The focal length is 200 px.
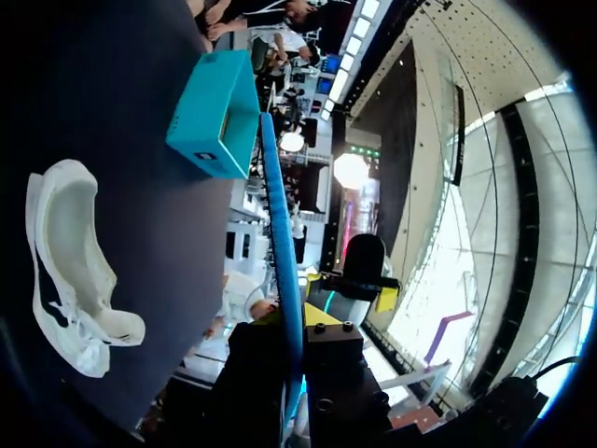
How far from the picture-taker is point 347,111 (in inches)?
263.07

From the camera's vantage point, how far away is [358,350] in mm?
58

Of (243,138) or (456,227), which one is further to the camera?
(456,227)

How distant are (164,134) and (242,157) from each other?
389 millimetres

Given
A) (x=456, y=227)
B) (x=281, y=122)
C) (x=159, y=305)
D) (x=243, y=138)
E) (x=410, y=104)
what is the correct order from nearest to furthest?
(x=159, y=305) < (x=243, y=138) < (x=281, y=122) < (x=456, y=227) < (x=410, y=104)

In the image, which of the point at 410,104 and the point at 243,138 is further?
the point at 410,104

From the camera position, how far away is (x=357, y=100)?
645.8 cm

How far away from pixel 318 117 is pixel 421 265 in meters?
6.365

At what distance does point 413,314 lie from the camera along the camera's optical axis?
14.495ft

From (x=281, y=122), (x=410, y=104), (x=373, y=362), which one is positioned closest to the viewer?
(x=281, y=122)

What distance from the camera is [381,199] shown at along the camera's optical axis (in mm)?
6344

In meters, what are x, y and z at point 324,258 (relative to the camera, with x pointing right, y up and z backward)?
(0.994, -1.071, -7.081)

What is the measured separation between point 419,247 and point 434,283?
3.785 ft

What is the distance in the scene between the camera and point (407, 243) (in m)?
5.160

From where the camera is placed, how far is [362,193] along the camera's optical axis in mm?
6419

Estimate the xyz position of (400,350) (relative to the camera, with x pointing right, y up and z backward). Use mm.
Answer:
(2889, -3390, -4167)

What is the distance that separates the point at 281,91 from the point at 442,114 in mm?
5055

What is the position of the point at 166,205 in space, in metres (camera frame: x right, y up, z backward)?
(-0.318, 0.056, -0.404)

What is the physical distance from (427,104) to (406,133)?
52.55 inches

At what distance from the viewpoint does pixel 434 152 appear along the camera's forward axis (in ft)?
14.363

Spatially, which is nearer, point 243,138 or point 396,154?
point 243,138

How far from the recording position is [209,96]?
34.2cm

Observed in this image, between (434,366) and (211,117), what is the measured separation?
295.5cm
